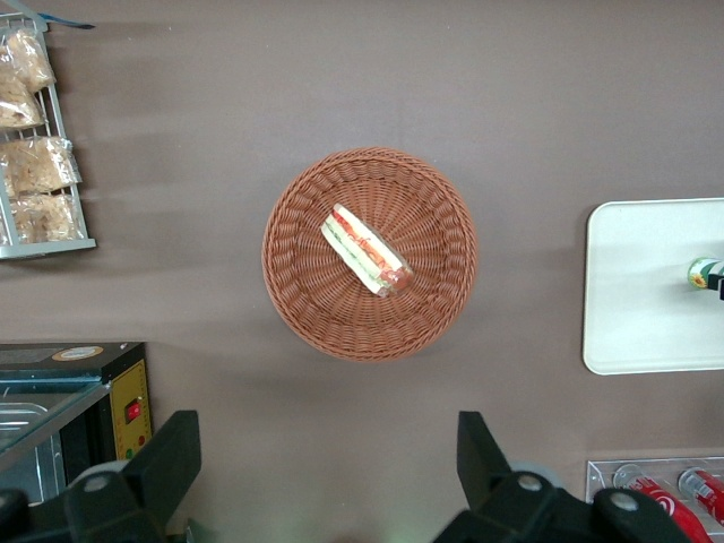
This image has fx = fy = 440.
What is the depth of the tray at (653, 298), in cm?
65.5
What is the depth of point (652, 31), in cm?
58.3
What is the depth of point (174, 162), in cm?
59.6
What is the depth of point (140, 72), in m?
0.577
